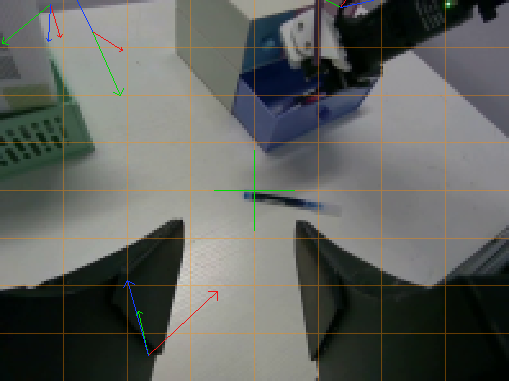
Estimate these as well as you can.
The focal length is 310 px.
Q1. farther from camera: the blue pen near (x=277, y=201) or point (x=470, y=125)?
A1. Point (x=470, y=125) sits farther back.

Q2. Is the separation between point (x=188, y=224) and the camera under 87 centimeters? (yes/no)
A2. yes

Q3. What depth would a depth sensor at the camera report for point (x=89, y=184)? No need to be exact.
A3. It's roughly 40 centimeters from the lens.

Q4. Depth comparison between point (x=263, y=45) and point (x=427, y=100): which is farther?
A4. Point (x=427, y=100) is deeper.

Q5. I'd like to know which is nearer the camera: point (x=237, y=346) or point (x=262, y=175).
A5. Point (x=237, y=346), it seems.

